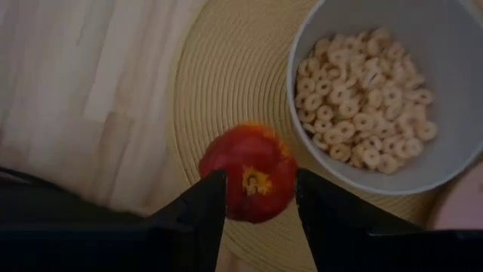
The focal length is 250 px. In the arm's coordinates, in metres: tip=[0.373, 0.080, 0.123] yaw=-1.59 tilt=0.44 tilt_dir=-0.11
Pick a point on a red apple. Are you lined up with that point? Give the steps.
Red apple: pixel (249, 173)
Going straight down, the gripper lands at: (256, 174)
Offset right in the image ≈ -0.004 m
Offset up in the image ≈ 0.000 m
Image right, in the arm's axes = (cos(yaw), sin(yaw)) = (cos(-1.59), sin(-1.59)) = (-0.019, -1.000)
Image up, in the arm's axes = (-sin(yaw), cos(yaw)) = (1.000, -0.019)
Move = offset right × image right + offset up × image up = -0.004 × (-0.019, -1.000) + 0.000 × (1.000, -0.019) = (0.000, 0.004) m
Target = tip + move = (0.373, 0.080) + (0.000, 0.004) = (0.373, 0.084) m
Length of the move = √(0.000² + 0.004²) = 0.004 m
Lined up (within 0.02 m)? 0.004 < 0.02, so yes
